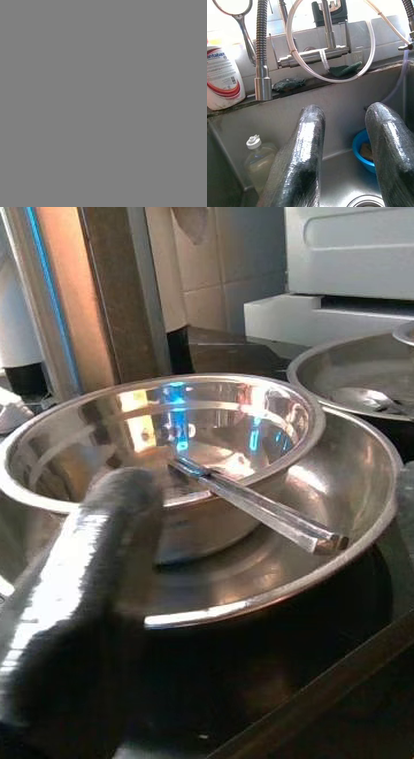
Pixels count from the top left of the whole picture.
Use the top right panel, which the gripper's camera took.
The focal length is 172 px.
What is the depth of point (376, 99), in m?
0.49
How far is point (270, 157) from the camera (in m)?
0.37
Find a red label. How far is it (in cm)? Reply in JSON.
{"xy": [218, 73], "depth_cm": 35.1}
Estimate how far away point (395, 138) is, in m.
0.07
